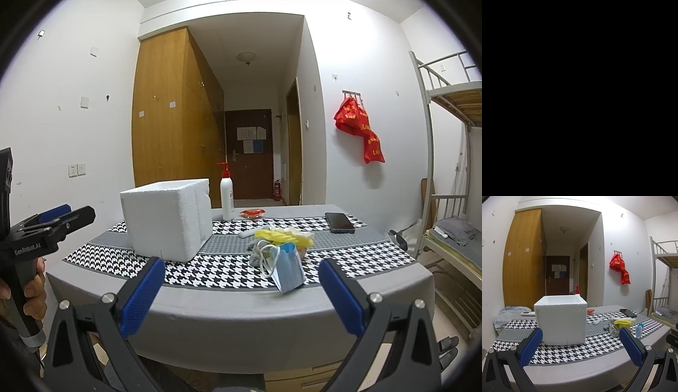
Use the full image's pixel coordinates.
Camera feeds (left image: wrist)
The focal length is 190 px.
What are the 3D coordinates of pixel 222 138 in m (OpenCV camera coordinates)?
(-0.392, -1.373, 3.666)

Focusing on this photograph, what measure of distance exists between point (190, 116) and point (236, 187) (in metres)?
2.61

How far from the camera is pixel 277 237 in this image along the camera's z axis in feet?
1.10

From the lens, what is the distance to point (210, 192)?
2686mm

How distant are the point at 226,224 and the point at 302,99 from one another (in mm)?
1991

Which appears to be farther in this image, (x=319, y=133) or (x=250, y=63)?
(x=250, y=63)

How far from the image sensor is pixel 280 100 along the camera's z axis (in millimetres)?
3400

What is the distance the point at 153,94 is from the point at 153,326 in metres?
1.95

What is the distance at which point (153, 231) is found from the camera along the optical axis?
1.219 ft

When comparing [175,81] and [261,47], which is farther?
[261,47]

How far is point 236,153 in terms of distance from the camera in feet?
13.38

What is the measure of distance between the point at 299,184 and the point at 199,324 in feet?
9.79

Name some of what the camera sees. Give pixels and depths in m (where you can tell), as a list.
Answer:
- dark door (250, 154): 4.060 m
- grey cloth (256, 256): 0.365 m
- metal bunk bed (451, 145)
- blue mask (290, 269): 0.260 m
- wooden wardrobe (178, 112): 1.510 m
- pump bottle (226, 196): 0.623 m

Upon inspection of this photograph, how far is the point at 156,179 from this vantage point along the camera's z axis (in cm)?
169.1

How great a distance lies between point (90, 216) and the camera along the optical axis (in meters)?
0.14

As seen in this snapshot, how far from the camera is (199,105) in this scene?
6.663 feet

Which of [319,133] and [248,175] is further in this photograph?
[248,175]

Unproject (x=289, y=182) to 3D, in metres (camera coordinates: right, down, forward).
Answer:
(0.824, -0.396, 3.066)
